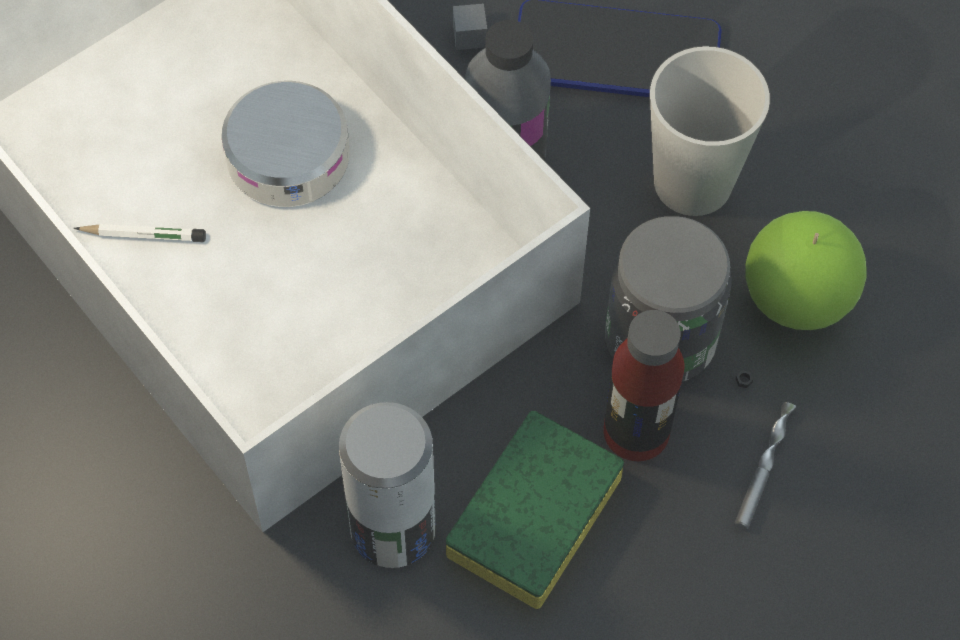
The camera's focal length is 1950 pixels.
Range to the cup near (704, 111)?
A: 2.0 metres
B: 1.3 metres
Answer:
B
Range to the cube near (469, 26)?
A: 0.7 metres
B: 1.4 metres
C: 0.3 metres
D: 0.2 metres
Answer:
B
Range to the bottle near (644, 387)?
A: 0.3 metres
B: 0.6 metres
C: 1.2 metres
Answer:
C
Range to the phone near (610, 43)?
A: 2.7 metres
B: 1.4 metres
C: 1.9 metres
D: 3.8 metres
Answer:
B
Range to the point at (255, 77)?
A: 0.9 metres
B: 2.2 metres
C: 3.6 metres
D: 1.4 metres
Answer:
D
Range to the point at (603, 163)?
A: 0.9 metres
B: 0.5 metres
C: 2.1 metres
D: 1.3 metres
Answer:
D
